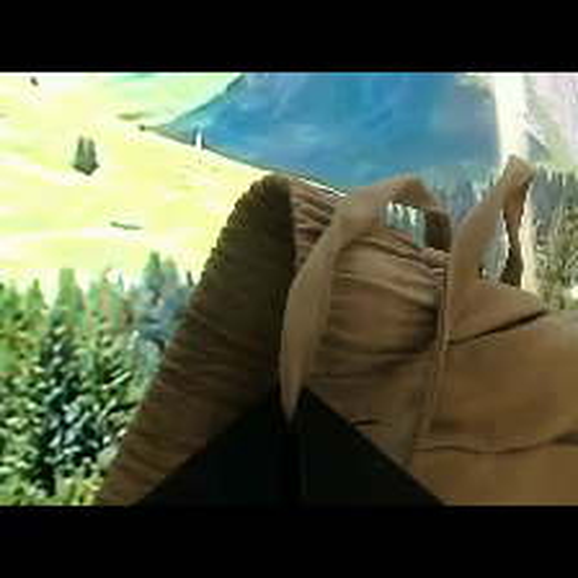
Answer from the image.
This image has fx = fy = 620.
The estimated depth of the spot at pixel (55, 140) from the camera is 20.7 cm.
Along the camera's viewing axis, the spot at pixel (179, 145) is 22.4 cm out.
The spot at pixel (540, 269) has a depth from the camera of 28.7 cm.
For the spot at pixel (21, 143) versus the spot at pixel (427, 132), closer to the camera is the spot at pixel (21, 143).
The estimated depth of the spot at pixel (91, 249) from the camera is 21.0 cm.
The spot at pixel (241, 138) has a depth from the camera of 23.4 cm.
